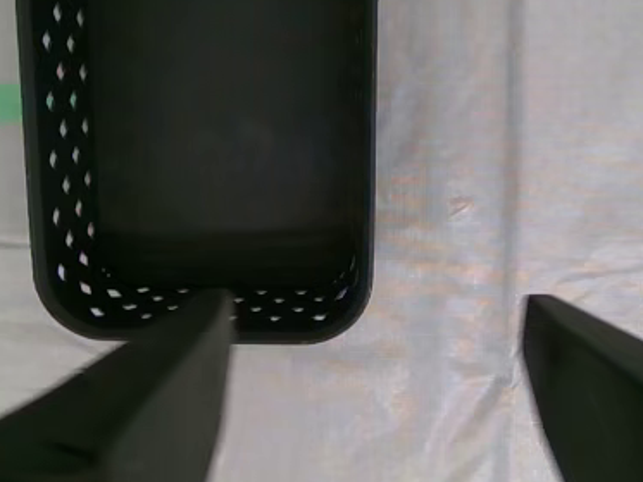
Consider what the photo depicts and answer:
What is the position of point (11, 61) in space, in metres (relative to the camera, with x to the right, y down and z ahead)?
(-0.145, -0.084, 0.306)

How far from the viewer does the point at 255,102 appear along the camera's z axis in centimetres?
30.5

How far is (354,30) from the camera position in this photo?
11.64 inches

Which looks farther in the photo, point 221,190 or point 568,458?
point 221,190

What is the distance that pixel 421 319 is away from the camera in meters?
0.326

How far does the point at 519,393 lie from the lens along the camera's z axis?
1.091ft

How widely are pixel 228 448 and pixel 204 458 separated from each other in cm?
27.0

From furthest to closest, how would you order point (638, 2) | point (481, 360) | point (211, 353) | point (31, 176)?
point (481, 360) → point (638, 2) → point (31, 176) → point (211, 353)

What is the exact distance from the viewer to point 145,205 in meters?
0.316

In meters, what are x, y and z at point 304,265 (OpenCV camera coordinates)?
(-0.008, 0.012, 0.320)

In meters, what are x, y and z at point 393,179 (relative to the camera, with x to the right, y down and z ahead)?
(0.033, -0.029, 0.311)

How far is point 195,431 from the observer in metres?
0.083

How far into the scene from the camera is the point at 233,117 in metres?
0.307

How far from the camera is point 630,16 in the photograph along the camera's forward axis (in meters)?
0.291

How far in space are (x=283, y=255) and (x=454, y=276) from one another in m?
0.081

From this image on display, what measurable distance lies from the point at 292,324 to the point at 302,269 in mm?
47

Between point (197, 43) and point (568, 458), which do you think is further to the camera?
point (197, 43)

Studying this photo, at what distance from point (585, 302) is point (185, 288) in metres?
0.190

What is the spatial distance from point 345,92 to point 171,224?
0.103 m

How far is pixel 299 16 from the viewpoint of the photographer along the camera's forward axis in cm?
29.6

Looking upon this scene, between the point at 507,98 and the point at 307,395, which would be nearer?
the point at 507,98

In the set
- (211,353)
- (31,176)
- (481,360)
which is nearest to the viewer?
(211,353)

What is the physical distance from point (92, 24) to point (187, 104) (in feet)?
0.182
